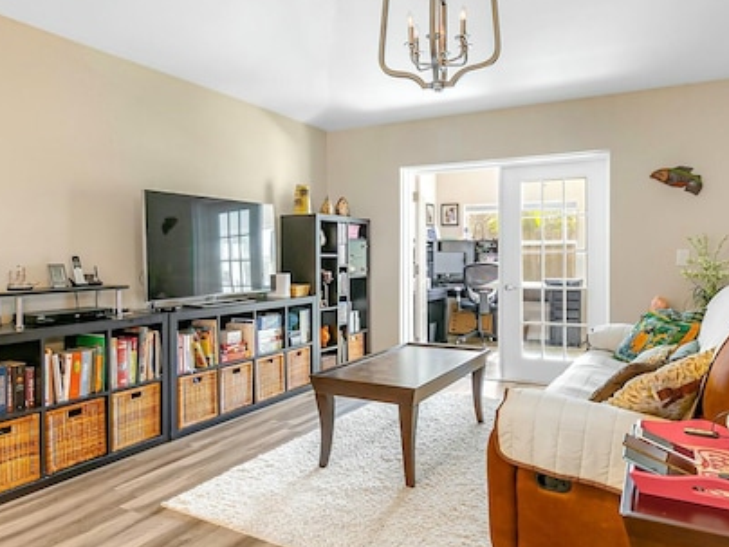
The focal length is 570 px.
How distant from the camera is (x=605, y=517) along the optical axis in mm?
1948

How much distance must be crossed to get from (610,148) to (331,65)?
2332 mm

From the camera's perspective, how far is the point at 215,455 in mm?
3342

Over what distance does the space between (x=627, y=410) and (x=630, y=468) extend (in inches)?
28.5

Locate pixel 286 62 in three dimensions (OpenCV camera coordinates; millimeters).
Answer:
(-548, -1477, 3921)

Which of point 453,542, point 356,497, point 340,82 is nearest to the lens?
point 453,542

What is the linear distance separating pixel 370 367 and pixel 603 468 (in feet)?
5.41

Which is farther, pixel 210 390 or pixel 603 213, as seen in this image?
pixel 603 213

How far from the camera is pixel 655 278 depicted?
4.45 meters

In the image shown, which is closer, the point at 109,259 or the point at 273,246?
the point at 109,259

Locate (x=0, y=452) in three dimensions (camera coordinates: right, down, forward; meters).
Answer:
(-1.73, 0.85, 2.72)

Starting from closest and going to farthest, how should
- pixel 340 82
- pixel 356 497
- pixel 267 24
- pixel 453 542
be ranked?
pixel 453 542 < pixel 356 497 < pixel 267 24 < pixel 340 82

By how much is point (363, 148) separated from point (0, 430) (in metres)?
3.94

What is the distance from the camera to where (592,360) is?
11.9 ft

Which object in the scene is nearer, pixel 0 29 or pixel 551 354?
pixel 0 29

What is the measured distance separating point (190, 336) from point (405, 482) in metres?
1.74

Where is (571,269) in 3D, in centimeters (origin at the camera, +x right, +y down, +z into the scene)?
(179, -4, 492)

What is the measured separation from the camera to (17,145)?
316 centimetres

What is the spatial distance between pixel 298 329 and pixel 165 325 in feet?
4.68

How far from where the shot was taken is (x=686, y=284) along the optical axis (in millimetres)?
4336

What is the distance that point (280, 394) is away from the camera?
4516 mm

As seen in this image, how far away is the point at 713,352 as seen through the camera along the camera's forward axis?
2.09 m

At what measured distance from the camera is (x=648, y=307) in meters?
4.49
